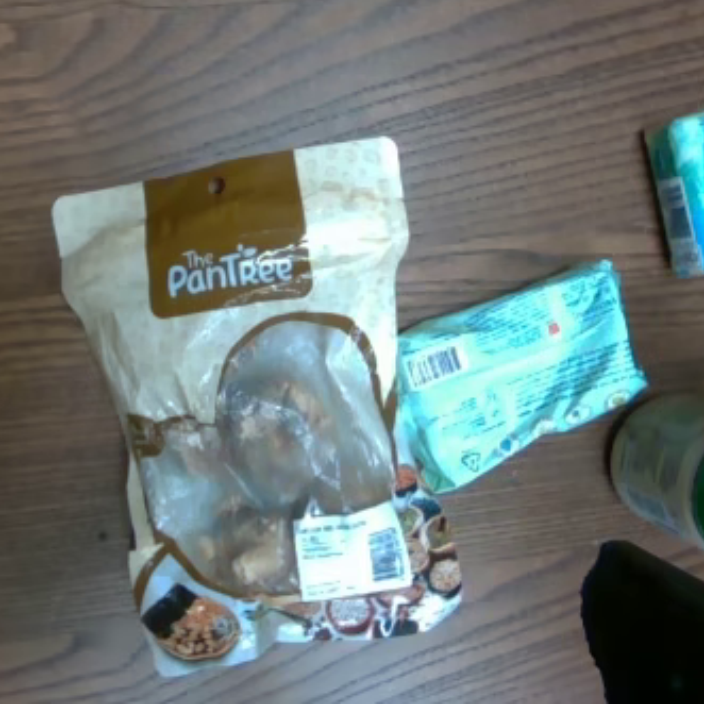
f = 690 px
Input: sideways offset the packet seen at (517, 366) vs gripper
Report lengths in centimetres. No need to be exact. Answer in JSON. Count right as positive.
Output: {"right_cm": 12}
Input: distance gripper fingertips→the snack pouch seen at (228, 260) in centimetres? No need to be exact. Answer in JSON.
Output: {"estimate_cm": 20}
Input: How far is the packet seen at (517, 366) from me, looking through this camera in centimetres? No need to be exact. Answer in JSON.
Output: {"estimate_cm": 32}
